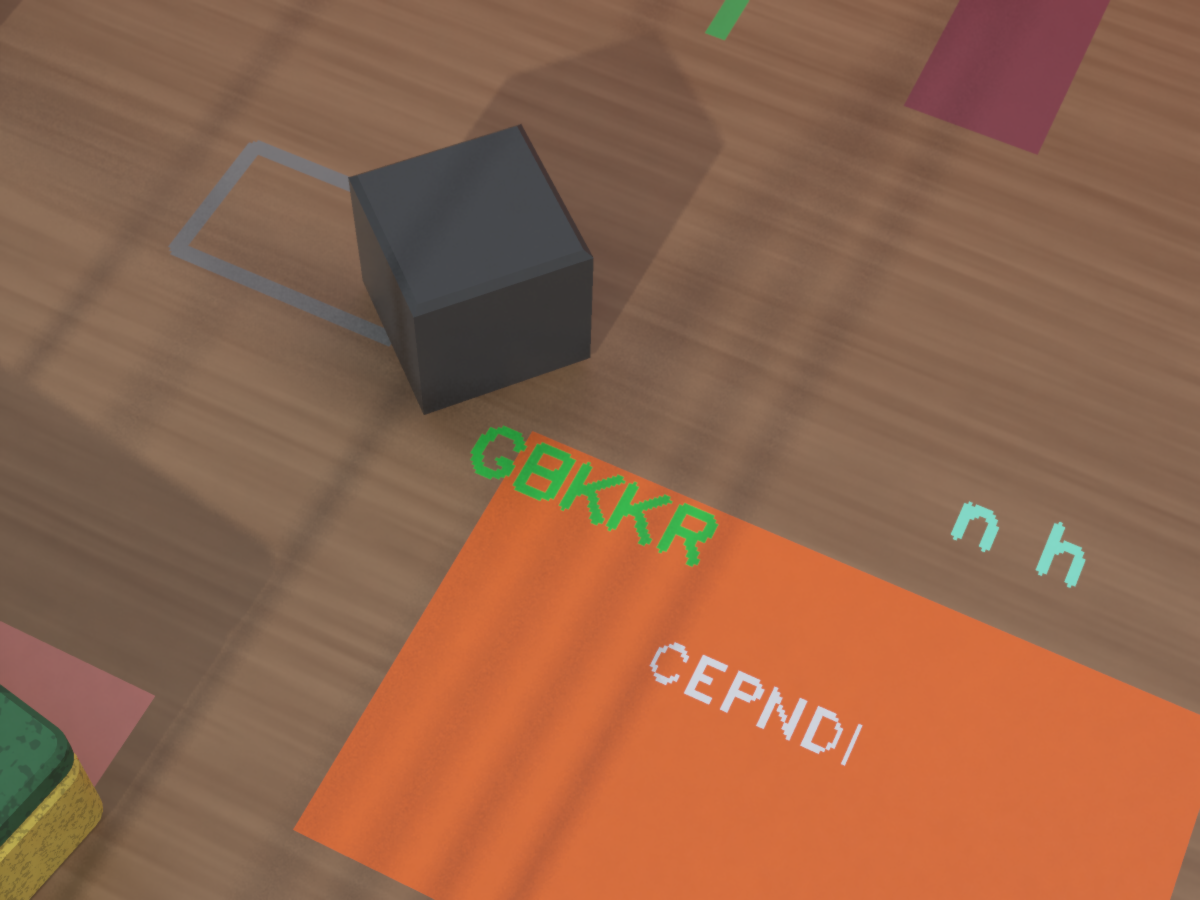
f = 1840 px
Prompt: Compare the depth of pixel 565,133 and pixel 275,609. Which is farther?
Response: Pixel 565,133.

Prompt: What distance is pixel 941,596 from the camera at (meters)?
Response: 0.269 m.

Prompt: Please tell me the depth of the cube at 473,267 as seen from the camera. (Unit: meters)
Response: 0.264 m.

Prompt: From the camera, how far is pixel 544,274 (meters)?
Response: 0.265 m.

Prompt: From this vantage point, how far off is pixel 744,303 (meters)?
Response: 0.297 m.

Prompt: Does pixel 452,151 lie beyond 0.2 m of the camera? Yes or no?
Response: Yes.

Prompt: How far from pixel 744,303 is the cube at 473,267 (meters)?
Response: 0.053 m.

